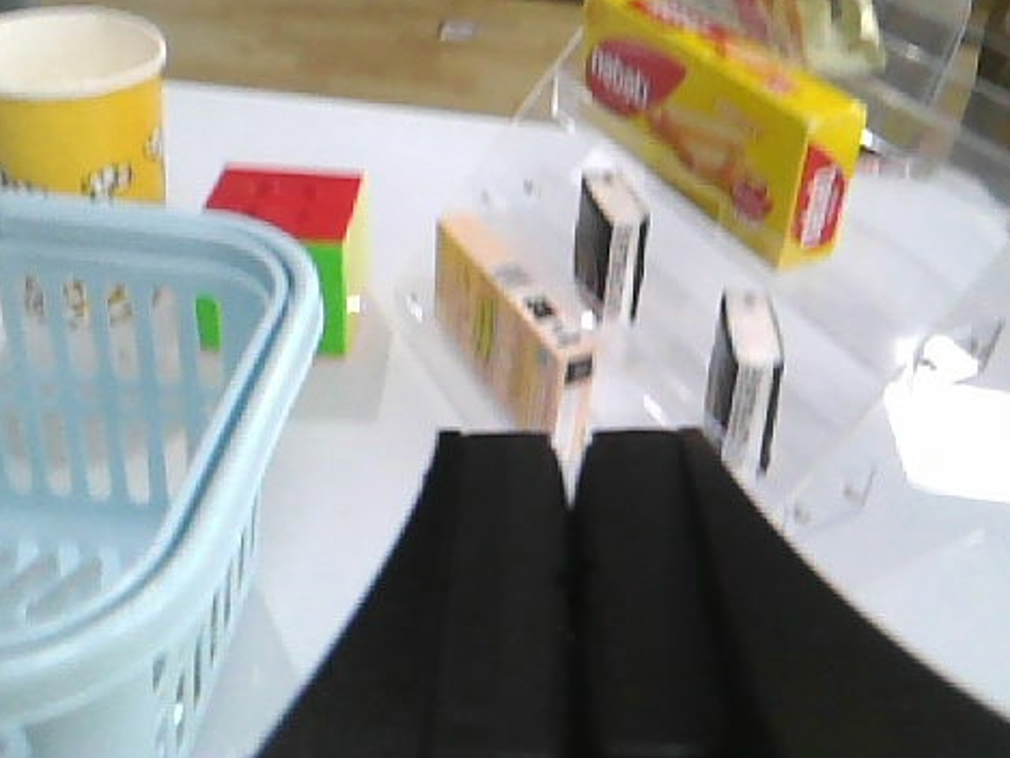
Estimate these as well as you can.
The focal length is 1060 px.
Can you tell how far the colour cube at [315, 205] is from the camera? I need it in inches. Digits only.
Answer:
25
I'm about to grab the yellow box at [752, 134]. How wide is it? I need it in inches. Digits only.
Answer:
3
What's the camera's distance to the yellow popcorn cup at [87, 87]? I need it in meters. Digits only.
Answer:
0.57
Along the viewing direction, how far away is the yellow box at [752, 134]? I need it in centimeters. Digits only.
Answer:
51
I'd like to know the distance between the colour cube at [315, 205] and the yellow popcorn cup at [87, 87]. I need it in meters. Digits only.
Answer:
0.14
